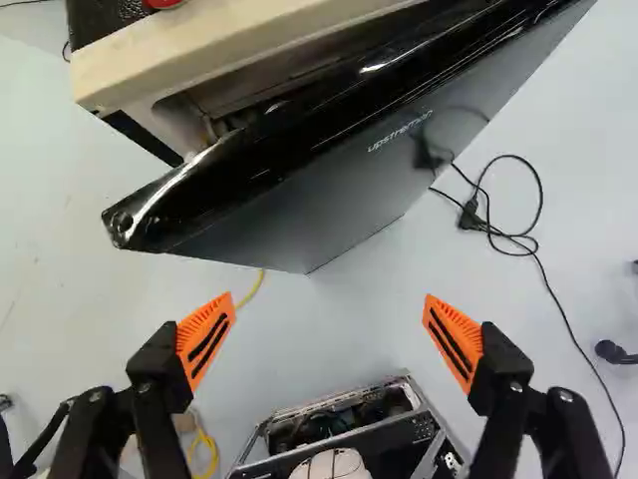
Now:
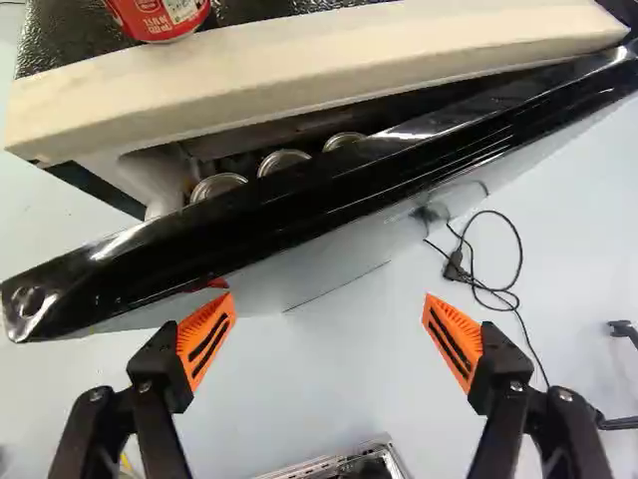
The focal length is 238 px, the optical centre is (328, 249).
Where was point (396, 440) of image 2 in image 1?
[413, 373]
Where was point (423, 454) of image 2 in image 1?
[441, 388]
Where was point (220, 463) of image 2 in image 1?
[262, 398]
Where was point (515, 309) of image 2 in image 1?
[534, 253]
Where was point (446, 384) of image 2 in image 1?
hidden
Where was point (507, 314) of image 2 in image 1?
[526, 259]
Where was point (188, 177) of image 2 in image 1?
[205, 133]
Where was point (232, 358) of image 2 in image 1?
[263, 312]
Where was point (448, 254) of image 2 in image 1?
[462, 204]
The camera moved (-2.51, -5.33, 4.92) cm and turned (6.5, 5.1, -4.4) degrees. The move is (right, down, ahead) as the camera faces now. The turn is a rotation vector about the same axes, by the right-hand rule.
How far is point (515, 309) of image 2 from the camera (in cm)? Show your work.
Match in image 1: (534, 253)
Lens distortion: small
Corrected for the turn = (534, 253) rotated by (-6.5, -5.1, 4.4) degrees = (500, 293)
Parallax in y = 293 - 309 = -16 px
Pixels from centre = 293 - 249 = 44 px
Depth = (focal length · move down - pixels from centre · move ahead) / parallax = (238 · (-5.33) - 44 · 4.92) / (-16) = (-1268.54 - 216.48) / (-16) = -1485.02 / (-16) = 92.8 cm
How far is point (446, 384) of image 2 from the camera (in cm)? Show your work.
Match in image 1: hidden, so can't triangulate
Depth by eye ≈ 84.8 cm
